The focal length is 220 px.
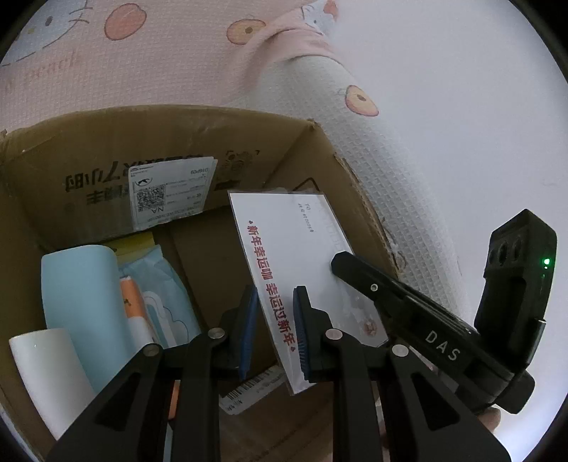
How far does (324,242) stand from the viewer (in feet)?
0.575

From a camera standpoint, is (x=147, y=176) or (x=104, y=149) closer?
(x=104, y=149)

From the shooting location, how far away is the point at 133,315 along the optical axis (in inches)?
4.75

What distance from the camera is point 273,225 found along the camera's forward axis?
0.515ft

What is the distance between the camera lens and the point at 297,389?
108mm

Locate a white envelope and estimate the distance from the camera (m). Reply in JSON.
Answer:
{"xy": [302, 249], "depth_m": 0.161}

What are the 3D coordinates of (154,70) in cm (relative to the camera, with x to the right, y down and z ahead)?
(-18.9, -24.9, 21.4)

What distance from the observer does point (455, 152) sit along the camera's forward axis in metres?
0.231

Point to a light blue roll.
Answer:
(78, 284)

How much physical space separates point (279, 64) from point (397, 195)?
10.60 inches

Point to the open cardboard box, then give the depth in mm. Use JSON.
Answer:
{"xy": [107, 149], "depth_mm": 101}

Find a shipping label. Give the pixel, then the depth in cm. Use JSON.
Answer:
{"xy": [170, 192], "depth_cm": 17.9}

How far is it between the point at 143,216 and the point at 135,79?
234 millimetres

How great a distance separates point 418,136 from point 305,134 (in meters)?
0.193

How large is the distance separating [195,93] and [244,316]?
0.361 m

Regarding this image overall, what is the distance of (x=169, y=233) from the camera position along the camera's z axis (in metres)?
0.262

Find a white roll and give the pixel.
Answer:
[46, 373]

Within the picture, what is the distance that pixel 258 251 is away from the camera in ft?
0.465

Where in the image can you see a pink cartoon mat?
(142, 53)

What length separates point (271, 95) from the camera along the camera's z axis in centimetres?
29.0

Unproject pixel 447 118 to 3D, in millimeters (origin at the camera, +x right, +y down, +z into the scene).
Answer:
(259, -182, 224)

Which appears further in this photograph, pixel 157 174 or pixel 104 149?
pixel 157 174

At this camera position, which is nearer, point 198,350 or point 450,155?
point 198,350
